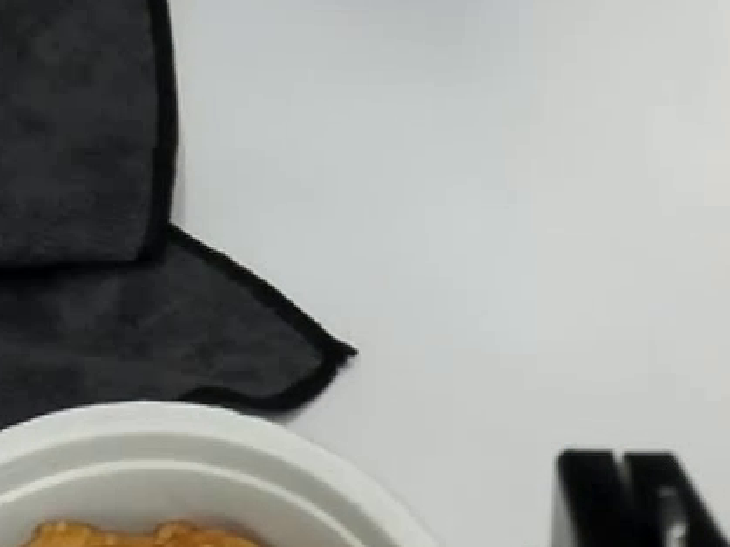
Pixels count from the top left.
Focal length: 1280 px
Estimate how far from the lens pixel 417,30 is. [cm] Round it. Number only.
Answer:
44
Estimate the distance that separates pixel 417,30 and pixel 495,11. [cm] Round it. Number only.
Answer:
3
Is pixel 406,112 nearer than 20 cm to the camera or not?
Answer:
no
